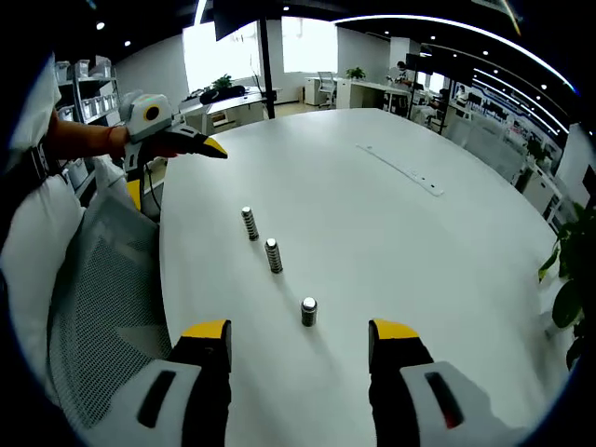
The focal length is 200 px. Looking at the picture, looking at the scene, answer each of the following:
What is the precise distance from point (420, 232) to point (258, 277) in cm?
28.4

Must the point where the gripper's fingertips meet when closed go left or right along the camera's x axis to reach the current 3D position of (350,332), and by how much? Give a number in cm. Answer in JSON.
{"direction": "right", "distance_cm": 5.4}

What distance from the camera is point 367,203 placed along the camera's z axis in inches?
14.24

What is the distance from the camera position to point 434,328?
193mm

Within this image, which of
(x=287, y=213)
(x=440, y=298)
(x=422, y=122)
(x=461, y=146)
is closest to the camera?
(x=440, y=298)

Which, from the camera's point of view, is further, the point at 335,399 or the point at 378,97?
the point at 378,97

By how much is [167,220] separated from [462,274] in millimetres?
573

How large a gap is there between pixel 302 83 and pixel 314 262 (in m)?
5.341

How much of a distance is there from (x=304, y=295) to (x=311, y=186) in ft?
0.781

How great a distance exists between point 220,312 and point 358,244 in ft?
0.729

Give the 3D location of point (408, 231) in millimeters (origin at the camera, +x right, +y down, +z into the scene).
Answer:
(187, 0, 310)

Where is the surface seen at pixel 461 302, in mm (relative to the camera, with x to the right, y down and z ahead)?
(241, 107, 209)

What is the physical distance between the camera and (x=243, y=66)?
120.08 inches

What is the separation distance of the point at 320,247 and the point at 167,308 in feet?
0.827

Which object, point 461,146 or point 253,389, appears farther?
point 461,146

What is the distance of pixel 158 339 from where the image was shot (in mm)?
193

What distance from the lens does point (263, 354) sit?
19.0 centimetres

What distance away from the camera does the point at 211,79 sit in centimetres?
296.5

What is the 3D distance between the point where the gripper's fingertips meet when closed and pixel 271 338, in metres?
0.108

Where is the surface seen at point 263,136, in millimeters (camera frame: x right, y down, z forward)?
(-137, -336, 632)

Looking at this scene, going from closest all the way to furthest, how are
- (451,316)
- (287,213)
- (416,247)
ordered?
(451,316) < (416,247) < (287,213)

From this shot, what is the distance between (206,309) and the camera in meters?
0.226

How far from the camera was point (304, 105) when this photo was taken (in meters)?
4.203

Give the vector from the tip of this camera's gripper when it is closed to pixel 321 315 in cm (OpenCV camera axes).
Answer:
(2.0, 4.0, 9.8)

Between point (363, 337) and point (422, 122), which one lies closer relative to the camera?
point (363, 337)

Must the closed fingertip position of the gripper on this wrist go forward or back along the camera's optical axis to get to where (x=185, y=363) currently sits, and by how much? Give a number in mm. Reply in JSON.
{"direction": "back", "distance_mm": 69}

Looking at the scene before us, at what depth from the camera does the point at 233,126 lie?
2.909 m
